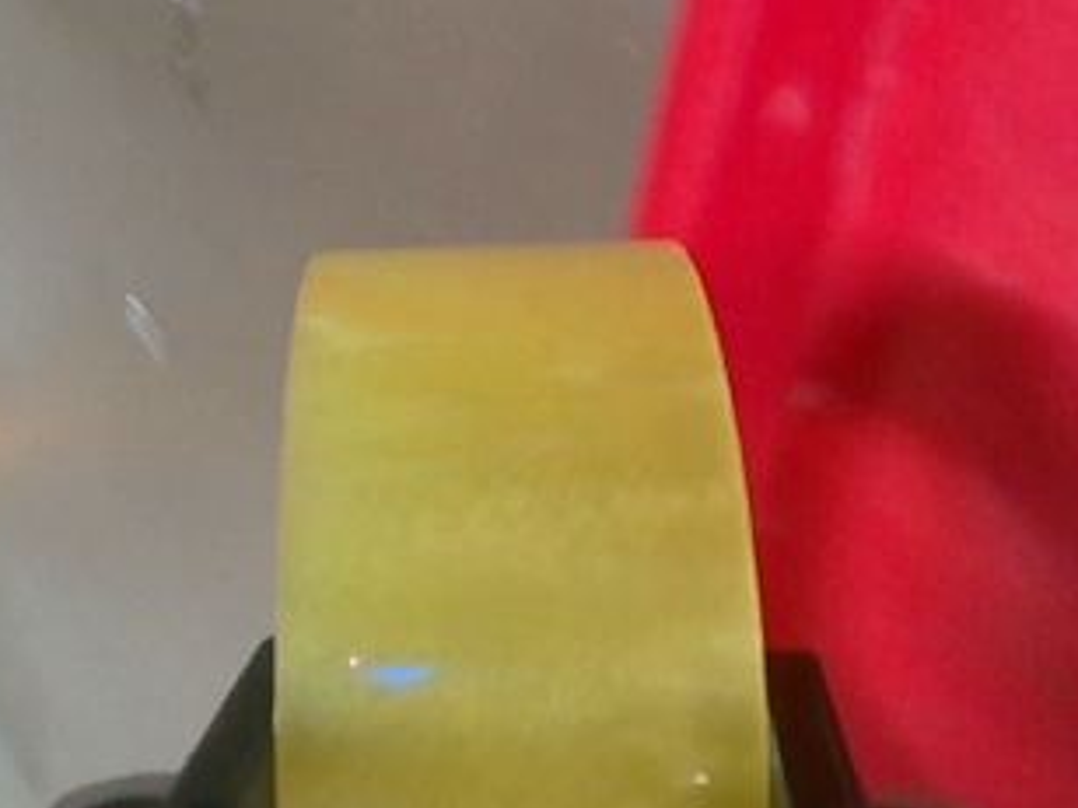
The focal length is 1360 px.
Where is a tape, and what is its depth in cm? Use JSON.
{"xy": [526, 725], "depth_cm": 12.8}
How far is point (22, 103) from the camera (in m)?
0.58
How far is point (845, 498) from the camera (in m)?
0.26
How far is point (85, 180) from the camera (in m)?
0.54
